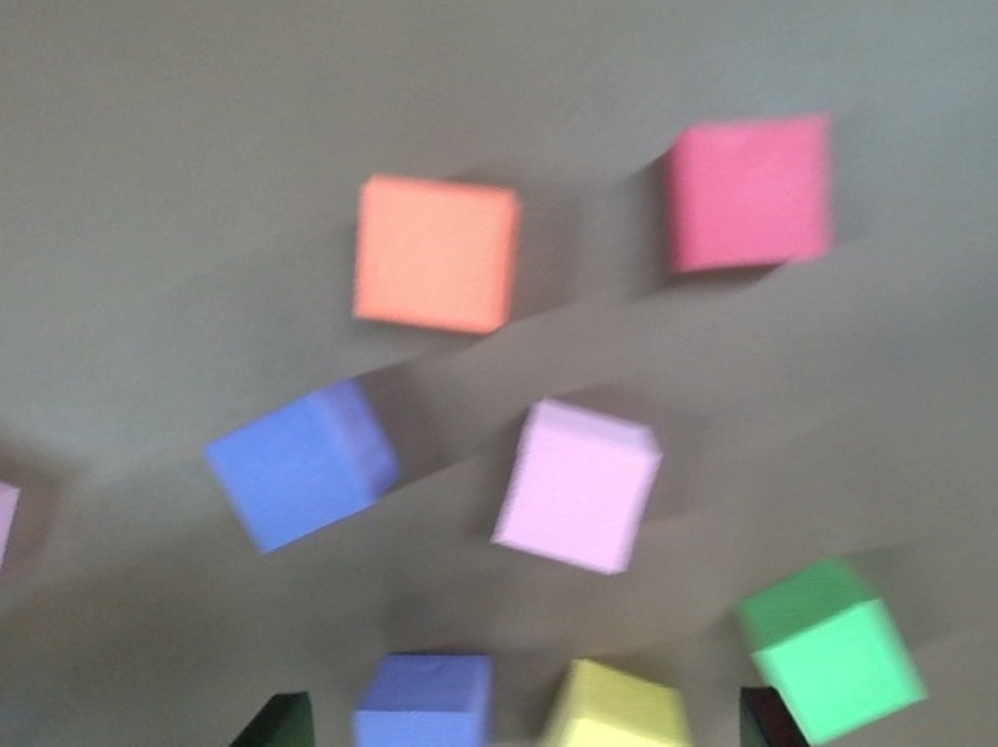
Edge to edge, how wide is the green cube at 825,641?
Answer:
Something like 6.8 centimetres.
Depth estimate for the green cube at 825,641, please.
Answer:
Depth: 35.3 centimetres.
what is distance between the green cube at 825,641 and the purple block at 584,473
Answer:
Straight line: 14.6 centimetres.
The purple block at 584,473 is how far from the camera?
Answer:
The depth is 33.4 centimetres.
